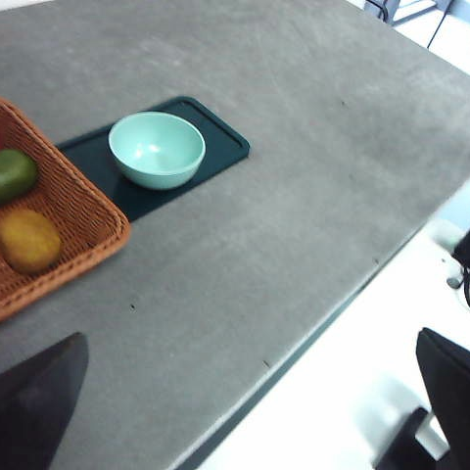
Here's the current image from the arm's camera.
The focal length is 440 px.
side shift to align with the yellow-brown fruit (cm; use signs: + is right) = -22.6
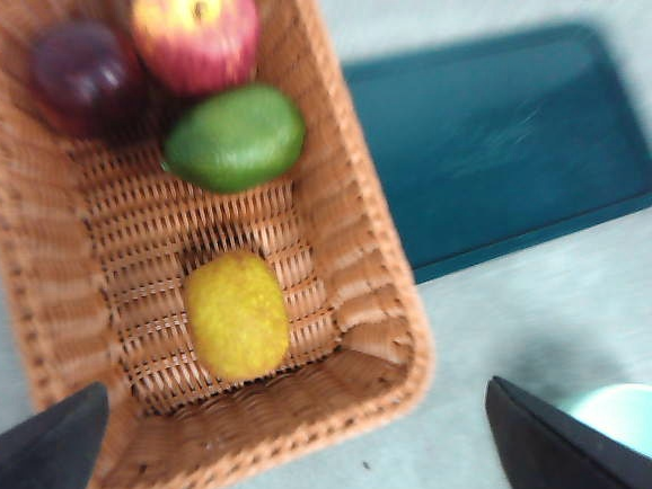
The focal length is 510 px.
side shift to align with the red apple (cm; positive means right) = -5.4
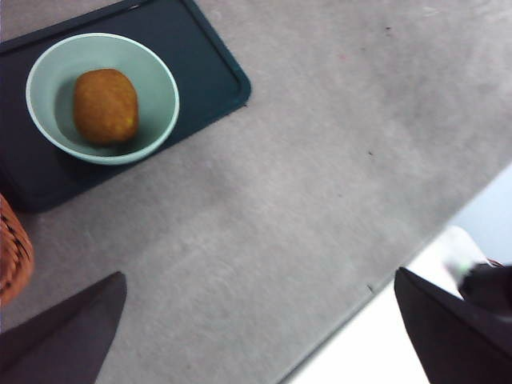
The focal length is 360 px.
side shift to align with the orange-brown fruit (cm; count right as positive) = -14.0
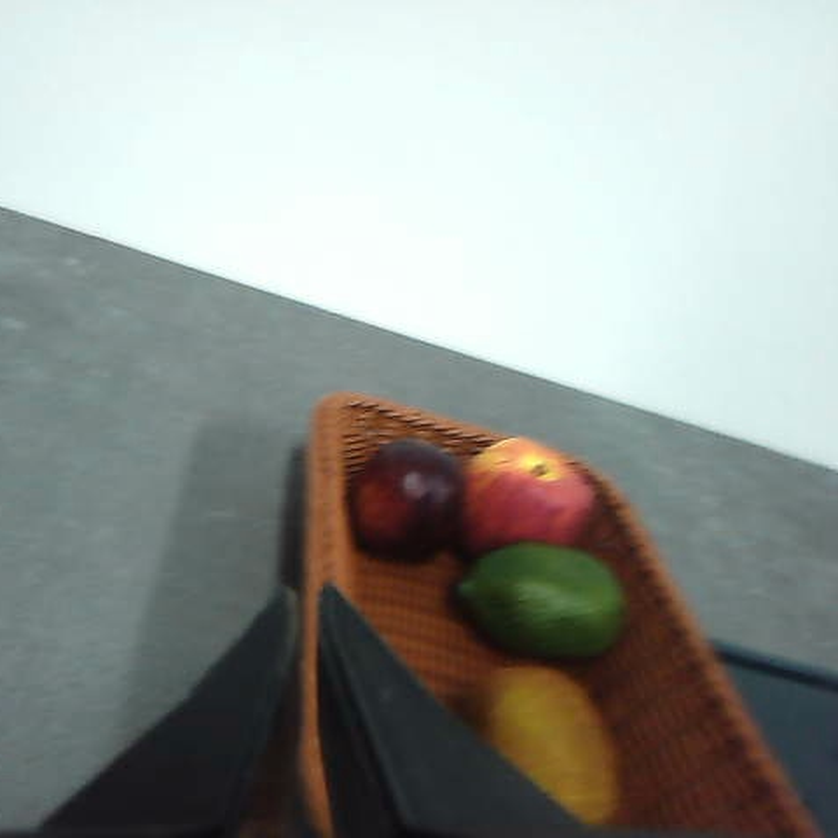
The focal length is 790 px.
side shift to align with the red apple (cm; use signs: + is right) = +11.3
